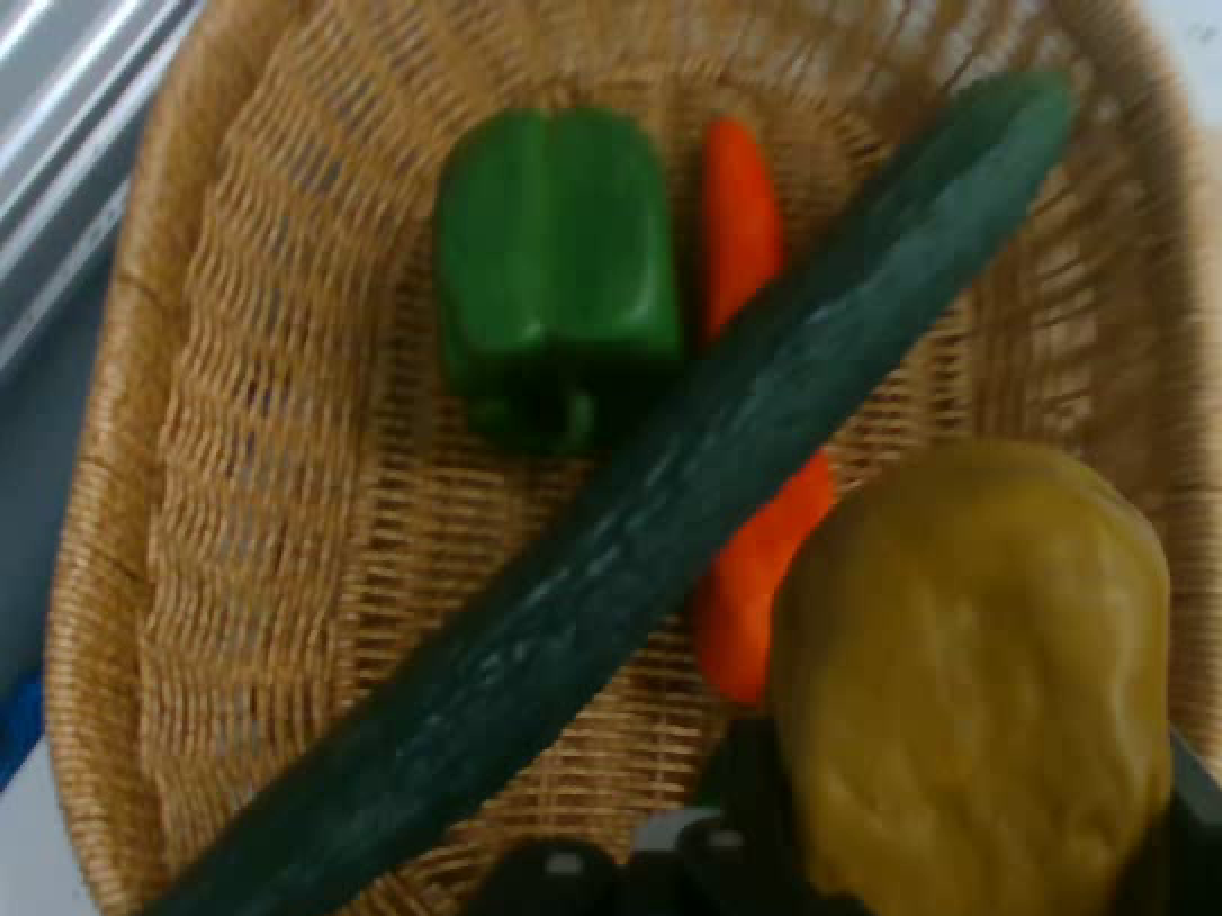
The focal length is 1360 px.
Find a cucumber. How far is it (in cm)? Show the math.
Pixel: (611, 563)
Edges: (517, 561), (620, 664)
Size in the image = sqrt((620 - 517)^2 + (664 - 561)^2) = 146 px
Real size: about 3.3 cm
Depth = focal length * real size / size in the image = 1360 * 3.3 / 146 = 30.7 cm
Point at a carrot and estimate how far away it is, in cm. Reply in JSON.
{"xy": [746, 250], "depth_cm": 37.4}
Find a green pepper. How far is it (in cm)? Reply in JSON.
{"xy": [559, 259], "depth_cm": 34.4}
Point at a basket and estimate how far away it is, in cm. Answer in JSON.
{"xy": [203, 563], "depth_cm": 35.5}
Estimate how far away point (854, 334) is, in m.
0.313
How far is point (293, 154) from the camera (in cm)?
38.5
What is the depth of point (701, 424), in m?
0.306
